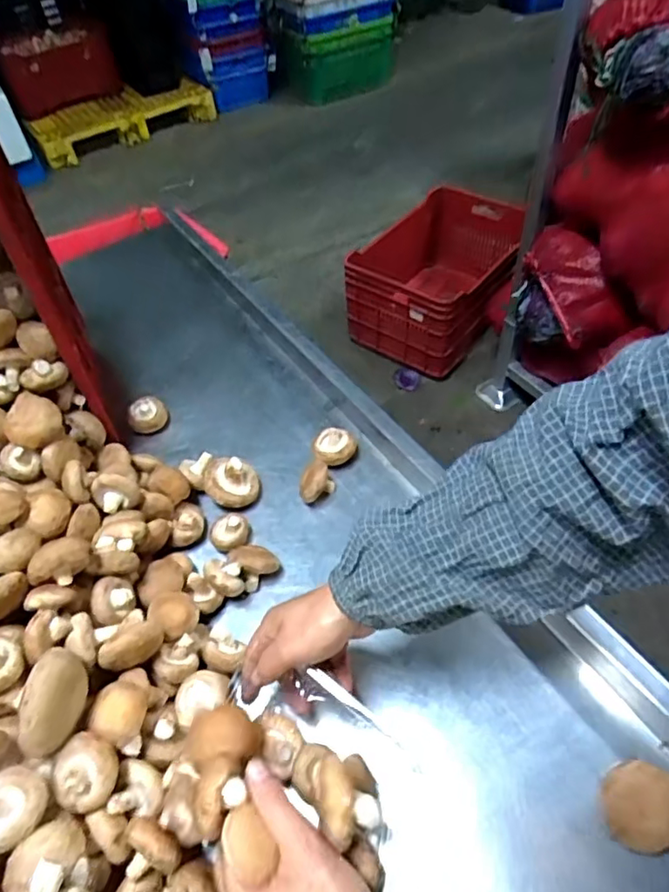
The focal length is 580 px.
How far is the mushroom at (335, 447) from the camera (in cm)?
71.6
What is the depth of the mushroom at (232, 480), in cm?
68.2
